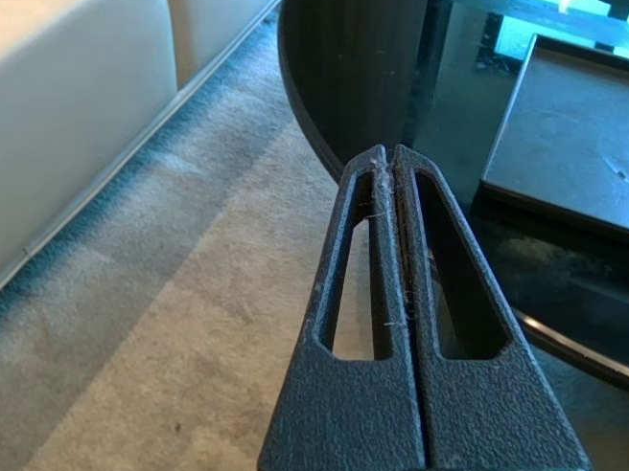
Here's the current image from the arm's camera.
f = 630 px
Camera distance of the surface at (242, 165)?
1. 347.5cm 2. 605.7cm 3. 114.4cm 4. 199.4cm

3

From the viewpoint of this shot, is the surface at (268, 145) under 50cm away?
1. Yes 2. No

2

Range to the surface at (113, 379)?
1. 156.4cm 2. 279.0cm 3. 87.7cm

3

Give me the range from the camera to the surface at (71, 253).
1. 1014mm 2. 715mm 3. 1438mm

1

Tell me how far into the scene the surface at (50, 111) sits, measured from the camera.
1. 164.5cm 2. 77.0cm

2

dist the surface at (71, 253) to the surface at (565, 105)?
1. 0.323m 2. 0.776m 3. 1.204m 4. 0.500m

2

